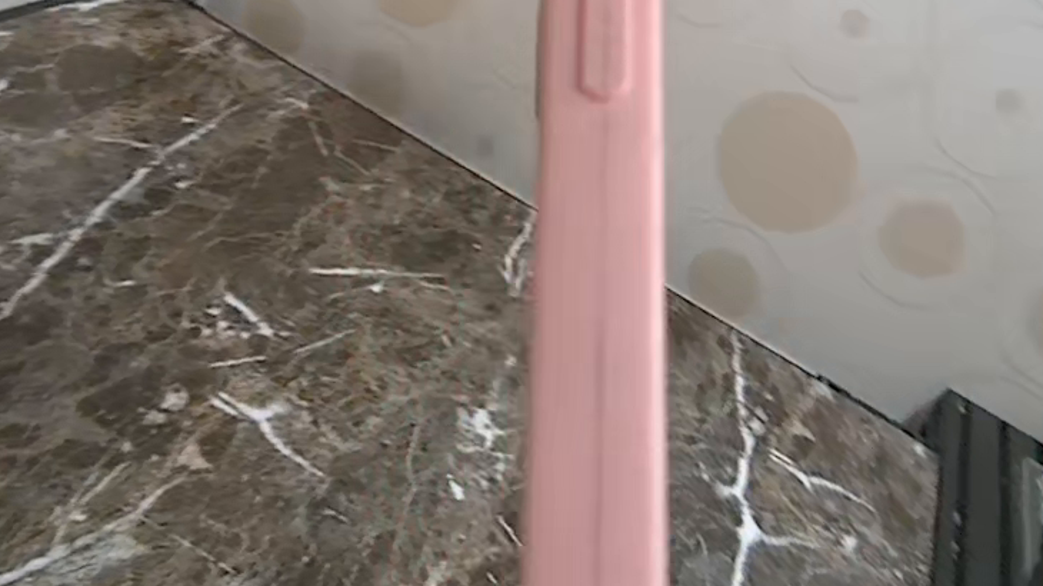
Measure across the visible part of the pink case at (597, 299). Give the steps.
Physical size ≈ 1.0 cm
Edge pixels: (533, 299), (663, 299)
Apparent size = 663 − 533 = 130 px
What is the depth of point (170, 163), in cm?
61.9
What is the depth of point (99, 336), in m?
0.491
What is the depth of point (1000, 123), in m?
0.650
